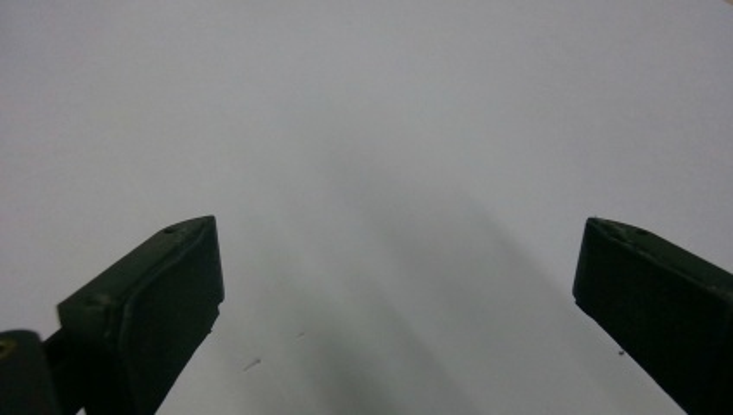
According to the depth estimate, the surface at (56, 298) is 13 centimetres from the camera.
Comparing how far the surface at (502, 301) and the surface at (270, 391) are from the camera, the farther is the surface at (502, 301).
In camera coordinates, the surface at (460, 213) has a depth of 17 centimetres.
